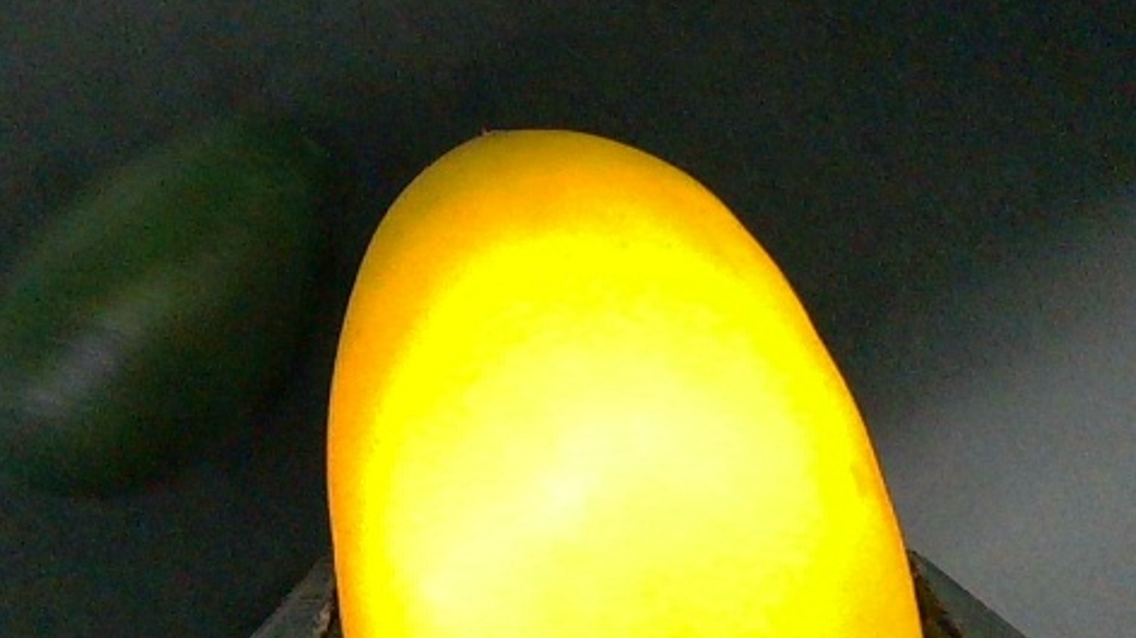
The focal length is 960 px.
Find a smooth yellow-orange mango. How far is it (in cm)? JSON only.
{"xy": [602, 545], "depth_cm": 7.2}
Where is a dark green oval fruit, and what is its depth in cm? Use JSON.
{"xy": [148, 338], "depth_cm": 20.8}
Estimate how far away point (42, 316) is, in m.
0.229
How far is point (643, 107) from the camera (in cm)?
24.8
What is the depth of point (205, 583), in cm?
24.5
